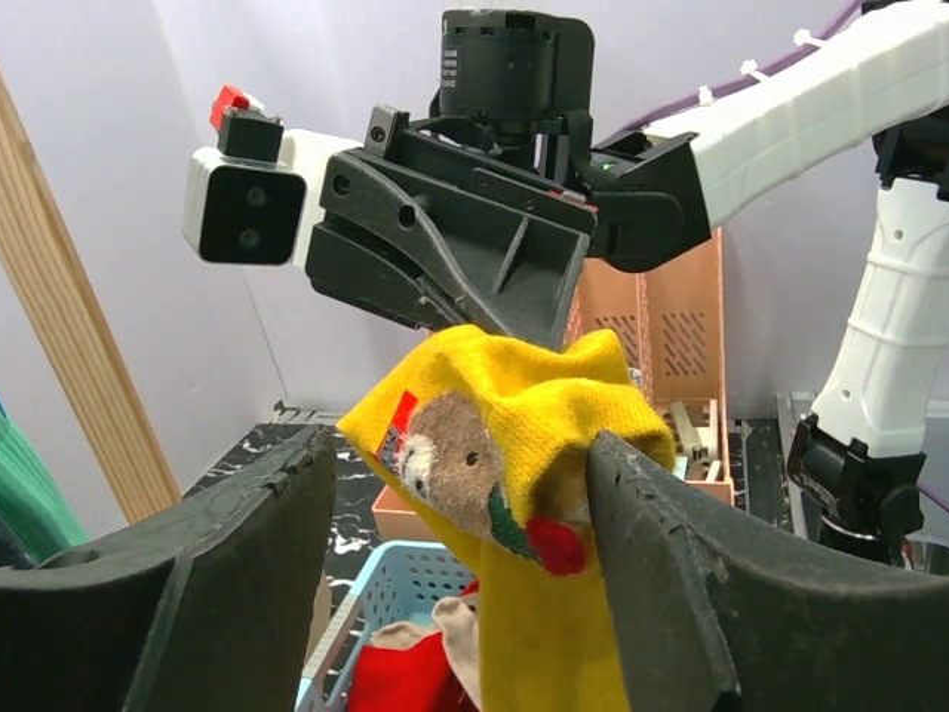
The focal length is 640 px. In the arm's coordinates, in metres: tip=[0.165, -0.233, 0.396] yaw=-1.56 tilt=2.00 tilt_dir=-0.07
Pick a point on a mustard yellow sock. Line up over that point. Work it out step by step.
Mustard yellow sock: pixel (473, 429)
Going straight down, the gripper lands at: (462, 455)
Error right in the image: about 0.004 m
Error up in the image: about 0.002 m
Image right, in the arm's axes = (cos(yaw), sin(yaw)) = (cos(-1.56), sin(-1.56)) = (0.011, -1.000)
Image up, in the arm's axes = (-sin(yaw), cos(yaw)) = (1.000, 0.011)
Move = error right * image right + error up * image up = 0.004 * (0.011, -1.000) + 0.002 * (1.000, 0.011) = (0.002, -0.004) m
Goal = tip + move = (0.165, -0.233) + (0.002, -0.004) = (0.167, -0.237) m
Length of the move = sqrt(0.002^2 + (-0.004)^2) = 0.004 m
Lined up before the move (within 0.02 m)? 0.004 < 0.02, so yes
